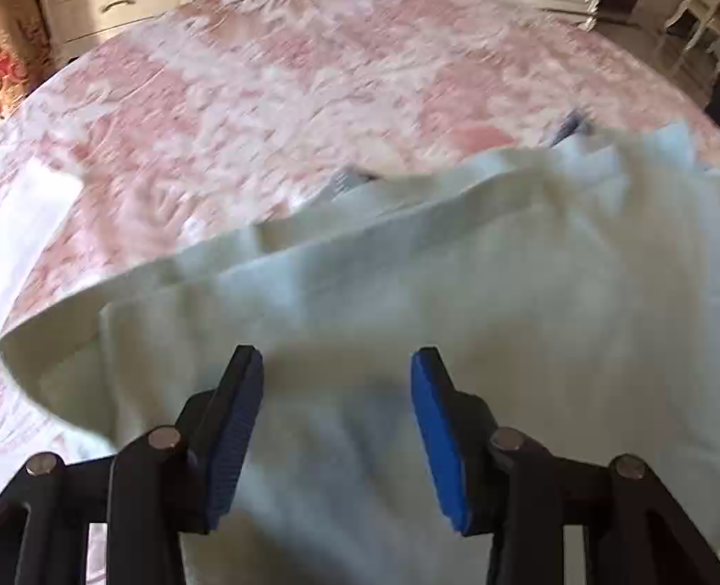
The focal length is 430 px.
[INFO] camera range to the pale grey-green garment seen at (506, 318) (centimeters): 15.4
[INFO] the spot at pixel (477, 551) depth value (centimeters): 11.8
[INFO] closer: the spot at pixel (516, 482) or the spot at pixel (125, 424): spot at pixel (516, 482)
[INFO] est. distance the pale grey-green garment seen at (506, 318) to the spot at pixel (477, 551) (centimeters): 8.4
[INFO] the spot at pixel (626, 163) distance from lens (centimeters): 20.8
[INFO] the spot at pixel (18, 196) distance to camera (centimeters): 15.6
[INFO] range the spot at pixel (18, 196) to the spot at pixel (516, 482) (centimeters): 22.6
